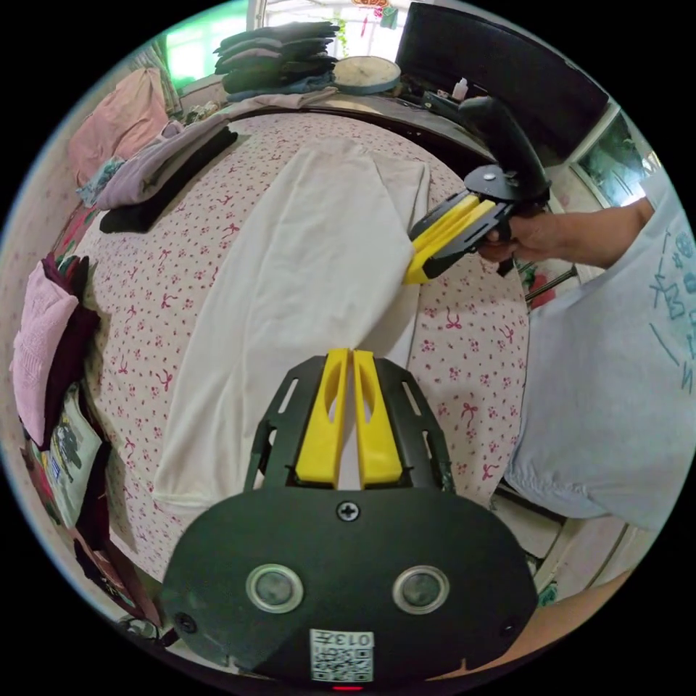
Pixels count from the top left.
What's the camera's distance to the spot at [205, 495]?
=> 167 mm
Let me know the depth of the spot at [454, 361].
=> 237 mm
how far between the spot at [340, 214] and the spot at [444, 411]
=> 294 mm
From where this photo was taken, how far away is the spot at [309, 289]?
=> 229 mm
I'd like the distance from the camera to the spot at [487, 432].
=> 225 mm
What is the distance between the camera and the spot at [340, 214]?
=> 249 mm
distance camera the spot at [444, 411]
=> 225 mm
